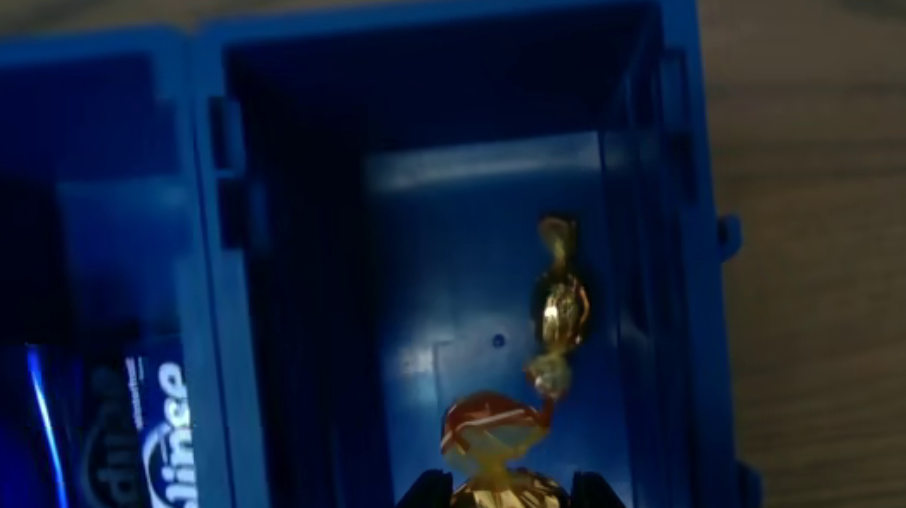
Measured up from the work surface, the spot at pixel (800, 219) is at 0 cm.
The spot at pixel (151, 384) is 2 cm above the work surface.
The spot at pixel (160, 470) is 2 cm above the work surface.
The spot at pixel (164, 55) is 8 cm above the work surface.
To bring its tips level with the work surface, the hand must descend 9 cm.
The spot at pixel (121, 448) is 2 cm above the work surface.
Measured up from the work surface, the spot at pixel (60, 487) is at 3 cm.
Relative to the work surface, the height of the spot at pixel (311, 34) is 8 cm.
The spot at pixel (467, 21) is 8 cm above the work surface.
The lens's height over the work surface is 19 cm.
